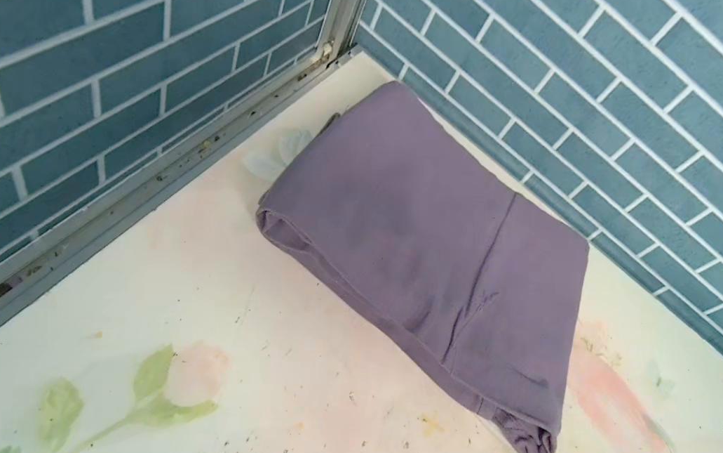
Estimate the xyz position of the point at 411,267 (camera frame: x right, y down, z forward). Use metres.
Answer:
(0.050, 0.037, 0.446)

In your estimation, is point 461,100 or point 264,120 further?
point 461,100

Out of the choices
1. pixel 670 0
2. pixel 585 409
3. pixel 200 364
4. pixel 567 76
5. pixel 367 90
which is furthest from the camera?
pixel 367 90

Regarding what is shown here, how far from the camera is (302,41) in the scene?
613mm

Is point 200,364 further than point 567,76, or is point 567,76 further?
point 567,76

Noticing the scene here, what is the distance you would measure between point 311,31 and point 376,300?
13.90 inches

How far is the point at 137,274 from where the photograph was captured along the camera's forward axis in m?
0.40

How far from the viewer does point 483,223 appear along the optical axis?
50.1 centimetres

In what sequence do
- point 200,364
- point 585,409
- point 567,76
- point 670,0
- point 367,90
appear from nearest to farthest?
1. point 200,364
2. point 670,0
3. point 585,409
4. point 567,76
5. point 367,90

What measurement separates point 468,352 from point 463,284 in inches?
2.53

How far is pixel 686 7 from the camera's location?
41.2 centimetres

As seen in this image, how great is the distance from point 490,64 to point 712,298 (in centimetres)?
43.4

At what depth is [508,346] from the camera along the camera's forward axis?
1.456 ft

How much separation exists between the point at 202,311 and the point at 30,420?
0.11 meters

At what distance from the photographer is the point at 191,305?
0.40 m

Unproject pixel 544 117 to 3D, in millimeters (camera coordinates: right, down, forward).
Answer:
(233, -128, 566)

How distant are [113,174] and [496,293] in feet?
1.21

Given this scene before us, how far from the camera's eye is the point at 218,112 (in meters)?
0.55

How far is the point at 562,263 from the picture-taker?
0.51 metres

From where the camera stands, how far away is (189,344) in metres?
0.38

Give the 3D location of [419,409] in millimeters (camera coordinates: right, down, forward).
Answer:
(54, 152, 417)

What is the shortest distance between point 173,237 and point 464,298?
259mm

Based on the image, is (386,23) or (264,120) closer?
(264,120)
